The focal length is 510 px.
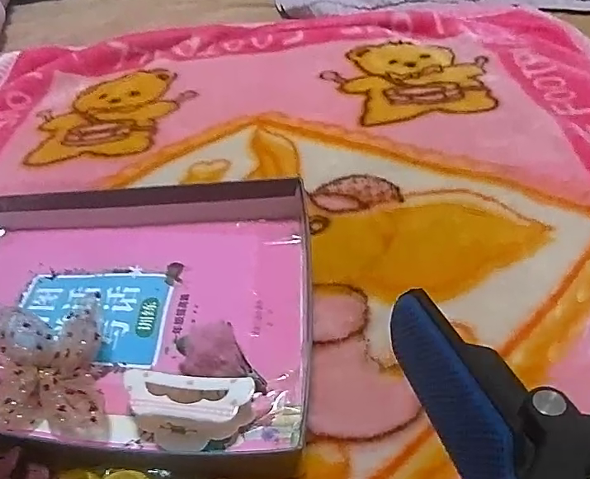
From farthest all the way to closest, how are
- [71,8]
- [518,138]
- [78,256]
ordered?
[71,8] → [518,138] → [78,256]

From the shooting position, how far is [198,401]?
26.9cm

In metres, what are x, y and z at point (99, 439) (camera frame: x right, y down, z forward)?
(-0.110, 0.125, 0.273)

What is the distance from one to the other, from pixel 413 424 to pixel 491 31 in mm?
598

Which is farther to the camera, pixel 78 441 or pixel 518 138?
pixel 518 138

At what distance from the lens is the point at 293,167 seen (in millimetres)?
473

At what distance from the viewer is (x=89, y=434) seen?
0.864 ft

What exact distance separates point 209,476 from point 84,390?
9.3 cm

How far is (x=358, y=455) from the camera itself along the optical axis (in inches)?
10.62

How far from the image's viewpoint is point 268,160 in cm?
48.6

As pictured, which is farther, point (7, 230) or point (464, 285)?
point (7, 230)

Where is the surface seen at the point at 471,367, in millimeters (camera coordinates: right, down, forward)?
(36, 26, 94)

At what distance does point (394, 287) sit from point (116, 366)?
0.20 metres

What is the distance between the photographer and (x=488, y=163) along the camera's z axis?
44.8cm

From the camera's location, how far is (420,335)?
11.1 centimetres

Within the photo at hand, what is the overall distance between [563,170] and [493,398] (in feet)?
1.36

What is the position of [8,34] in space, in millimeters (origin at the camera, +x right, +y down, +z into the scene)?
(-639, -456, 941)

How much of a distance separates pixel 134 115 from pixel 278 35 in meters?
0.25

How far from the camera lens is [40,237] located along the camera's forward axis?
418mm

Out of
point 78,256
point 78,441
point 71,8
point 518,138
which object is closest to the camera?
point 78,441

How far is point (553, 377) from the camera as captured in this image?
0.944 ft

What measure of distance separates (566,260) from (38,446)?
378 millimetres

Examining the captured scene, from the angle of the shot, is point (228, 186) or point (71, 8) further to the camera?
point (71, 8)
